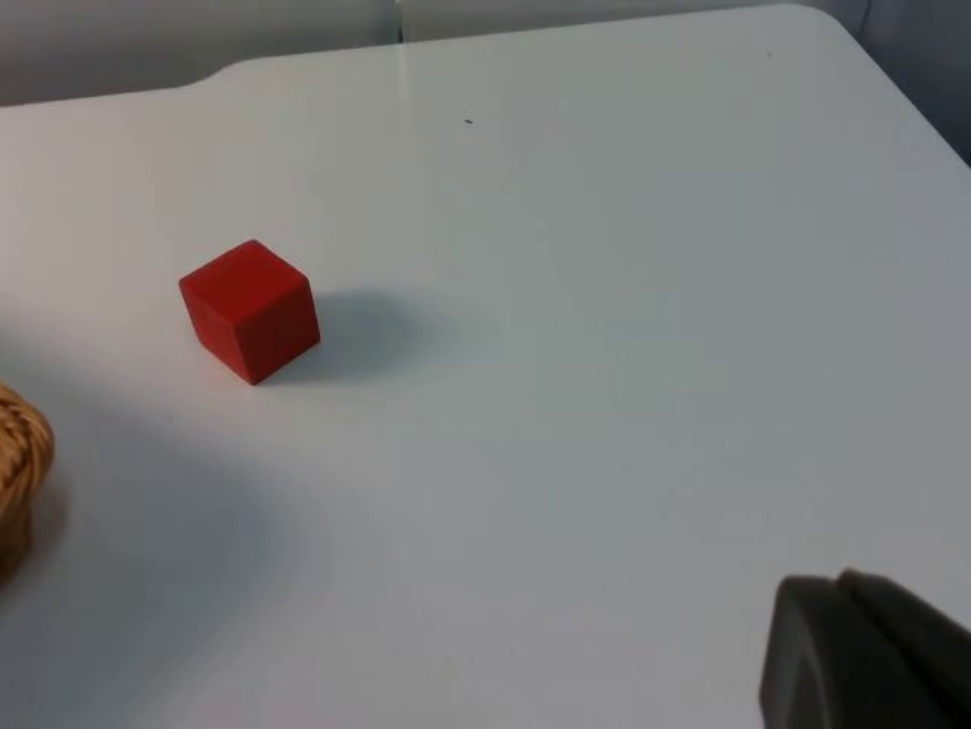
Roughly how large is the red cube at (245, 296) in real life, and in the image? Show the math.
Physical size ~ 6.7 cm
Endpoints: (221, 255), (285, 363)
Size in the image = sqrt((285 - 221)**2 + (363 - 255)**2) = 126 px
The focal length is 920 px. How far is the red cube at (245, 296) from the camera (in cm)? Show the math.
Distance = focal length * physical size / size in the image = 920 * 6.7 / 126 = 48.9 cm
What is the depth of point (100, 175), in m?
0.633
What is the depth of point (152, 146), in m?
0.655
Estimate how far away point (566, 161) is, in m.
0.642
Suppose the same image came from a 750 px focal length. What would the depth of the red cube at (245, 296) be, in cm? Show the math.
Distance = focal length * physical size / size in the image = 750 * 6.7 / 126 = 39.9 cm
